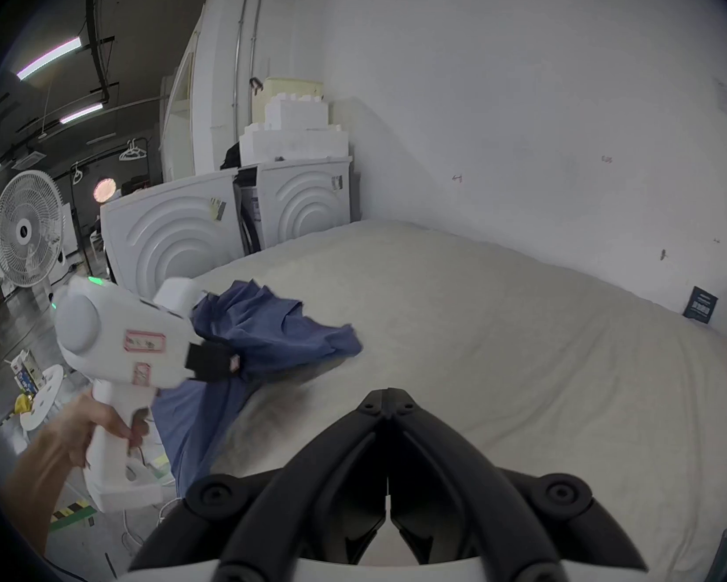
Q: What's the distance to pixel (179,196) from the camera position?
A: 0.724 m
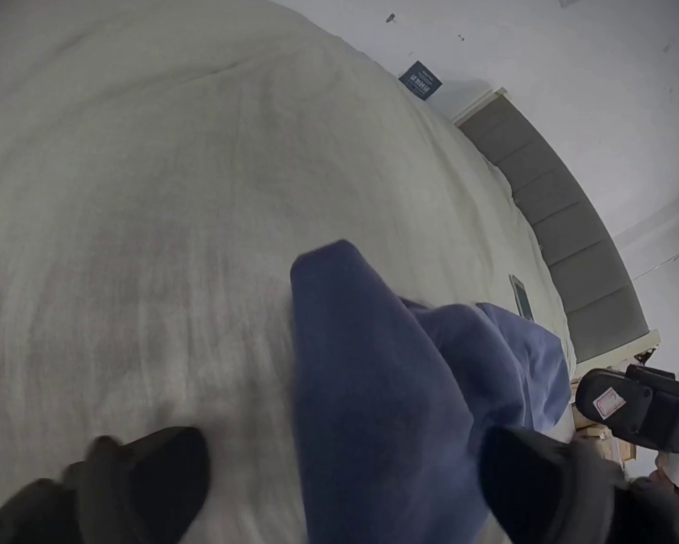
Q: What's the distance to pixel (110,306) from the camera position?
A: 0.080 m
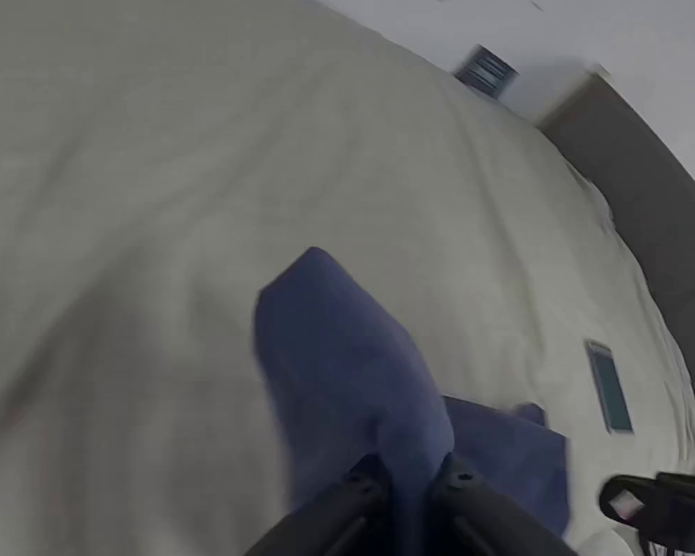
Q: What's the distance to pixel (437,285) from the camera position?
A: 0.440 m
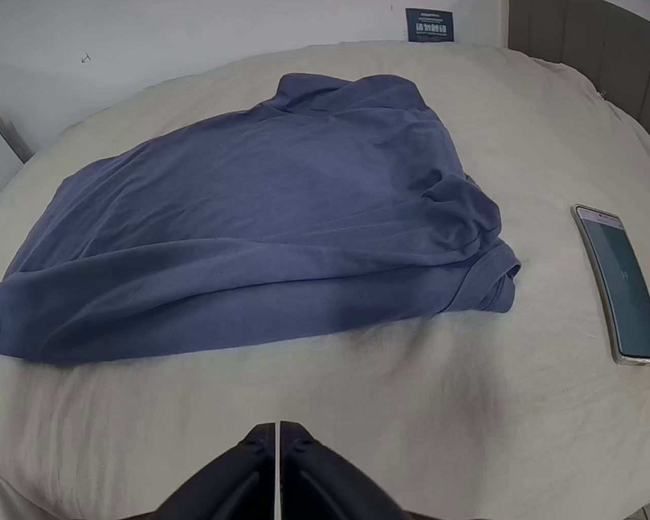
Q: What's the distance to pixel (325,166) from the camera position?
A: 0.293 m
